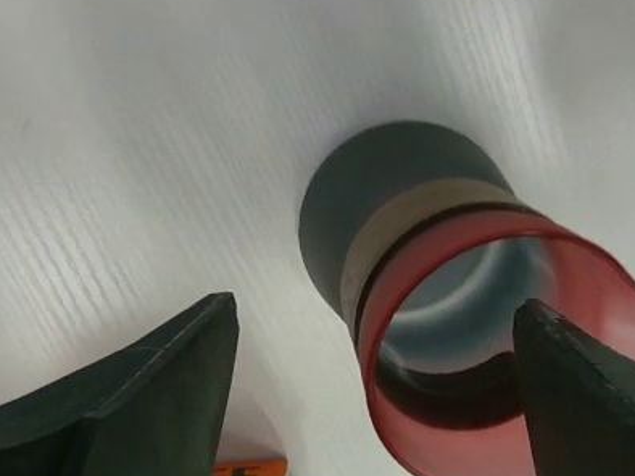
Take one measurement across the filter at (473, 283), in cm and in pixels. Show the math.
Real span ≈ 6.1 cm
Endpoints: (365, 389), (544, 215)
Span in the image = √((544 − 365)² + (389 − 215)²) = 250 px
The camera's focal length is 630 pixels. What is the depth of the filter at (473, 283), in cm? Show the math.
Distance = focal length × real span / span in the image = 630 × 6.1 / 250 = 15.4 cm
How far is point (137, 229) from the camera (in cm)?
25.5
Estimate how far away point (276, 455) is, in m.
0.295
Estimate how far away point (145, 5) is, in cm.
23.2
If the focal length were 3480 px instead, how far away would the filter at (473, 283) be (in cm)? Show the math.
Distance = focal length × real span / span in the image = 3480 × 6.1 / 250 = 84.9 cm
